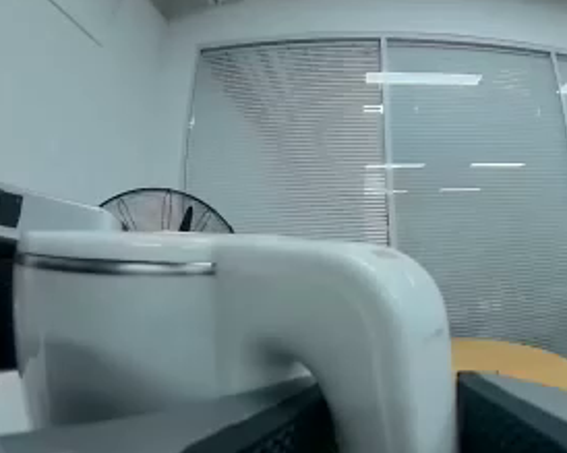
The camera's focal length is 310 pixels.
How far is the surface at 236,137 located from the surface at 555,209?
[A] 2.9 meters [B] 1.7 meters
B

How far is the surface at 201,218 located from the surface at 522,234?
[A] 4.8 meters [B] 1.5 meters [C] 2.7 meters [D] 8.6 meters
B

How far is the surface at 427,25 located from the surface at 468,276?
[A] 2.0 meters [B] 2.8 meters [C] 3.9 meters [D] 1.4 meters
D

How far is the surface at 236,137 from me, looking through this camera?
[A] 0.7 meters [B] 2.6 meters [C] 1.6 meters [D] 1.0 meters
C

How far does the surface at 468,276 lie from the point of view of this shot?
[A] 1.3 meters [B] 2.0 meters
A

Say how much deeper the surface at 247,40 sits than the surface at 555,209.
[A] 0.5 meters [B] 0.8 meters
A

At what distance from the camera does the surface at 522,234 appear?
[A] 0.6 meters [B] 1.2 meters
B

camera to the surface at 427,25 distance pls
[A] 1.4 meters [B] 0.7 meters [C] 1.0 meters [D] 0.5 meters
A

